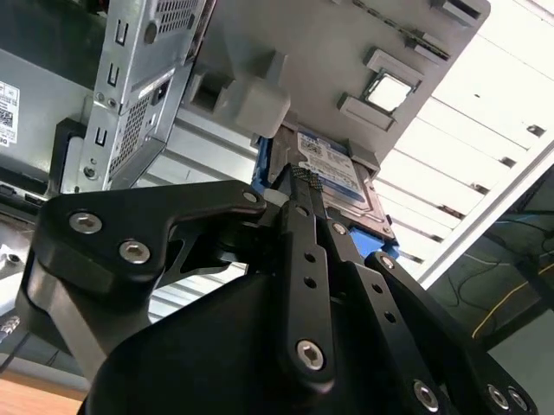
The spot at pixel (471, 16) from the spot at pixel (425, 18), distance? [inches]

Close to 1.4 inches.

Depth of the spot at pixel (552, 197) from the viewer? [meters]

Approximately 1.287 meters.

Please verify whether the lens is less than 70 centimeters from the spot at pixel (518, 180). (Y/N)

Y.

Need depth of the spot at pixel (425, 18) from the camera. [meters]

The depth is 0.297 meters.

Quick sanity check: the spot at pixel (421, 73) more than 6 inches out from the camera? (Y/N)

Y.

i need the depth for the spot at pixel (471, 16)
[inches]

10.9 inches or so.

